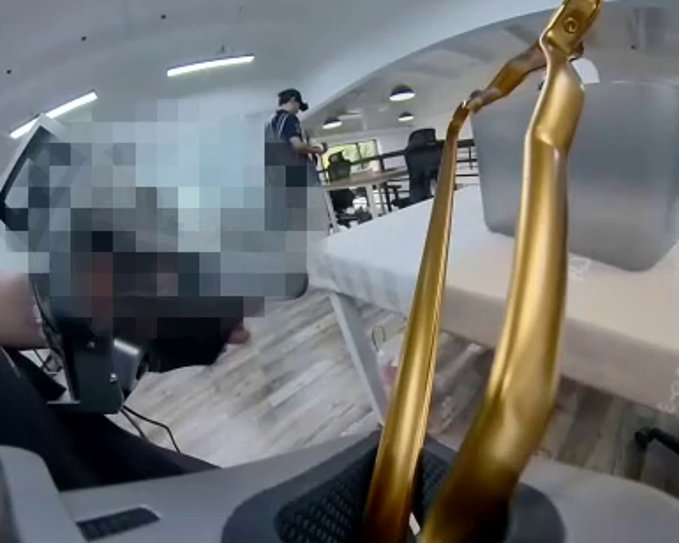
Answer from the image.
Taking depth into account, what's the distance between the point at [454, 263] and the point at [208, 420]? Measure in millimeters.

Around 1618 mm, point to point.

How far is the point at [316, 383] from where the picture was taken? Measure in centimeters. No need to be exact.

144 cm.

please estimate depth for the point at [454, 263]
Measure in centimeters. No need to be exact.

42 cm, roughly.

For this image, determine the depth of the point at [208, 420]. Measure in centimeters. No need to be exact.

I'd say 139 cm.

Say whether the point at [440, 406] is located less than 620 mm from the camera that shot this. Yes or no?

no

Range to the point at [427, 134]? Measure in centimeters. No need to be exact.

I'd say 249 cm.

